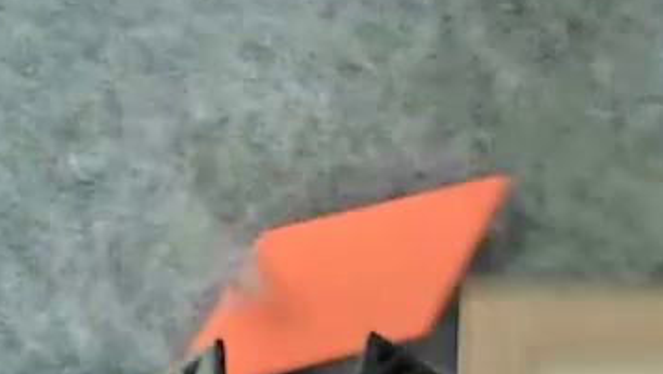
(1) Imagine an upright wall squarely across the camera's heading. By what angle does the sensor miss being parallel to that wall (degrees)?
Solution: 82
